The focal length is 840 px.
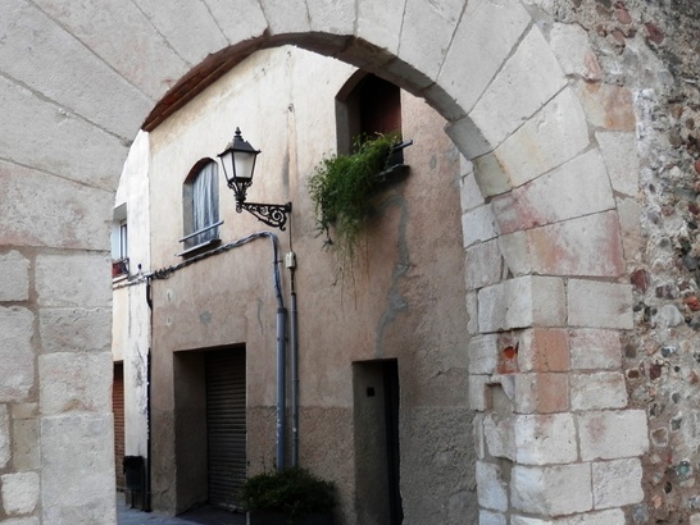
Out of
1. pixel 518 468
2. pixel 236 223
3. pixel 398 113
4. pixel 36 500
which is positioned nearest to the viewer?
pixel 36 500

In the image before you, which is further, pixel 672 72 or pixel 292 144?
pixel 292 144

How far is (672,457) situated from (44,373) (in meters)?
3.16

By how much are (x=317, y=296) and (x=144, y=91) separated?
4082mm

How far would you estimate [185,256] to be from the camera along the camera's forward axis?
9151 mm

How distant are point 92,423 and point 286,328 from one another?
15.2ft

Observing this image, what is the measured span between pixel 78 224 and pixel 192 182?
266 inches

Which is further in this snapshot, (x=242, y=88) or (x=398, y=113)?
(x=242, y=88)

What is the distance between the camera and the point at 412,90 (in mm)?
3925

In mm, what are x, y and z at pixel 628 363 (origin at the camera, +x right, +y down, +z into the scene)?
(1413, 510, 4184)

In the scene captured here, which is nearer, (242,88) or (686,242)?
(686,242)

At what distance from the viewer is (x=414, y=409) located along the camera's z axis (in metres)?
5.71

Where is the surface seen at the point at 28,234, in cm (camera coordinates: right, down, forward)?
(-104, -9, 273)

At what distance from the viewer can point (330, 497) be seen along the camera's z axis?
6.54 metres

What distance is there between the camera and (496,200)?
4062 mm

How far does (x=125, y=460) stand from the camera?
388 inches

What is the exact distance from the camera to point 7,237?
2.69 metres

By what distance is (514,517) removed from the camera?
152 inches

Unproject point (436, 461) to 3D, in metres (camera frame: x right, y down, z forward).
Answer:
(0.58, 1.33, 5.48)

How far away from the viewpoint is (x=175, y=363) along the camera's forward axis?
9.31 metres

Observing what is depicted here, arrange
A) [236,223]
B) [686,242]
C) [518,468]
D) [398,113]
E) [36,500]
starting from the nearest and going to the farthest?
1. [36,500]
2. [518,468]
3. [686,242]
4. [398,113]
5. [236,223]

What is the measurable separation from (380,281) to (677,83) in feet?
8.15

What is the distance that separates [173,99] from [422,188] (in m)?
4.73
